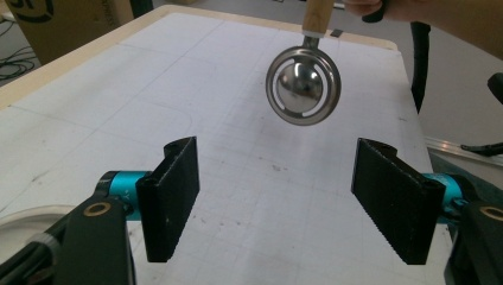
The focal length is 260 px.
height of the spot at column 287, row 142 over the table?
~0 inches
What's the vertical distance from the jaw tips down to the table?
~5 inches
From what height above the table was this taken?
~8 inches
